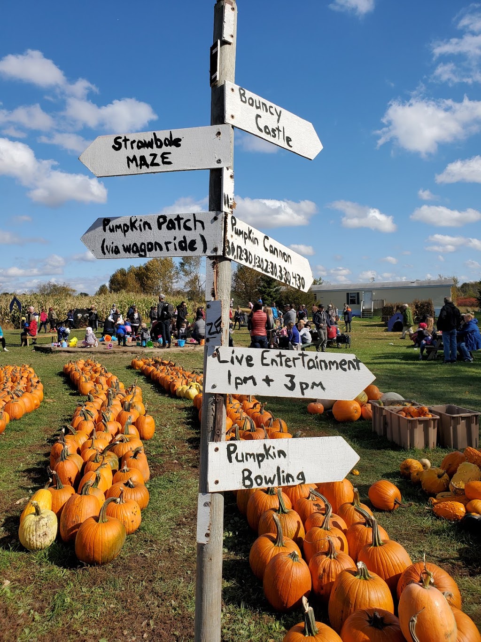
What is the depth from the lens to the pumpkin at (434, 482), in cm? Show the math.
Edges: (420, 480), (449, 480)
Physical span across the line of sight: about 29.6 cm
Apparent span = 449 - 420 = 29 px
Focal length: about 450 px
Depth = focal length * physical span / apparent span = 450 * 29.6 / 29 = 459.3 cm
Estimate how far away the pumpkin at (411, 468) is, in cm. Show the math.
Edges: (399, 468), (422, 468)
Physical span across the line of sight: about 25.9 cm
Apparent span = 422 - 399 = 23 px
Depth = focal length * physical span / apparent span = 450 * 25.9 / 23 = 506.7 cm
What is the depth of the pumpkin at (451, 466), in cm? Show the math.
Edges: (462, 453), (446, 472)
Physical span across the line of sight: about 27.3 cm
Apparent span = sqrt((462 - 446)^2 + (472 - 453)^2) = 25 px
Depth = focal length * physical span / apparent span = 450 * 27.3 / 25 = 491.4 cm
